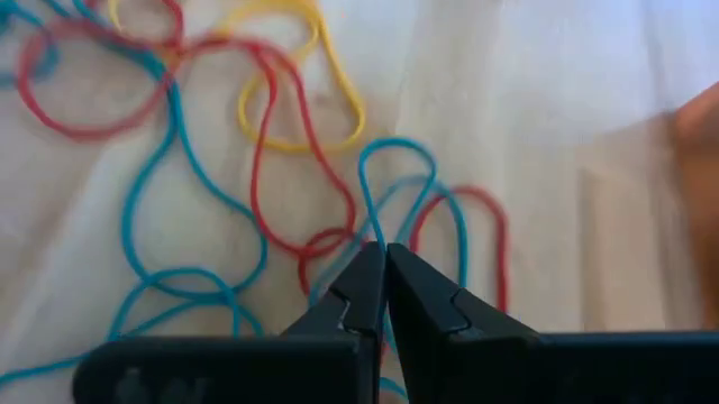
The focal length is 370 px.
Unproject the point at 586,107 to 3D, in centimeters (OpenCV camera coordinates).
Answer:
(11.4, -4.6, 18.0)

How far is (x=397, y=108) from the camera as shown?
0.148 m

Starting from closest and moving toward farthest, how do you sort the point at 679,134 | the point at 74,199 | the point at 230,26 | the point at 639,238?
the point at 74,199 < the point at 230,26 < the point at 639,238 < the point at 679,134

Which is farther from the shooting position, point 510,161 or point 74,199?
point 510,161

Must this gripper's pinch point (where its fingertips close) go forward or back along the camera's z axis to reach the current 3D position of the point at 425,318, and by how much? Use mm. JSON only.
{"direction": "back", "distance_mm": 37}

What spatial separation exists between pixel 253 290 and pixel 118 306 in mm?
36

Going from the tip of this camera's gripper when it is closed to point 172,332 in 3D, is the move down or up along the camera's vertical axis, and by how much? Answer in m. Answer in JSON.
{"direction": "down", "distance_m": 0.019}

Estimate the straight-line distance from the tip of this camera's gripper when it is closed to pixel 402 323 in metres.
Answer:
0.024

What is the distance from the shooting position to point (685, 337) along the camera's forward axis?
3.7cm

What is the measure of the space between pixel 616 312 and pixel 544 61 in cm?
12.1

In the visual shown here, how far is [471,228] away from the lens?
13.9 cm

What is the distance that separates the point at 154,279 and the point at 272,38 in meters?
0.097

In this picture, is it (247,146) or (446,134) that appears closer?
(247,146)

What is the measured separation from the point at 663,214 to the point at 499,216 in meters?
0.092

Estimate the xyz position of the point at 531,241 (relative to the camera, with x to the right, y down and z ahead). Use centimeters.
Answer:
(6.9, 1.7, 14.5)

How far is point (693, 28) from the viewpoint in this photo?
23.2cm

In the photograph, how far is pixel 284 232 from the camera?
0.119 metres

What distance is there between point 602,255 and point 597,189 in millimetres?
31

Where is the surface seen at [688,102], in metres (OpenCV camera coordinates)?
(0.178, -0.052, 0.195)

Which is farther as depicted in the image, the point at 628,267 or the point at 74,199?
the point at 628,267

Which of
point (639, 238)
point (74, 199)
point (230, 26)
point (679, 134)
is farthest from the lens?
point (679, 134)

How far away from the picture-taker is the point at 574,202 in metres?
0.158

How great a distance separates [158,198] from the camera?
112 millimetres

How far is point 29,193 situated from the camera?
103mm

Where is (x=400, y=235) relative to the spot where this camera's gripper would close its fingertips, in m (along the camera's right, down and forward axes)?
(0.005, -0.006, 0.021)

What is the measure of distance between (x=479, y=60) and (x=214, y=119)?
12.1cm

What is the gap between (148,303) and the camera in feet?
0.335
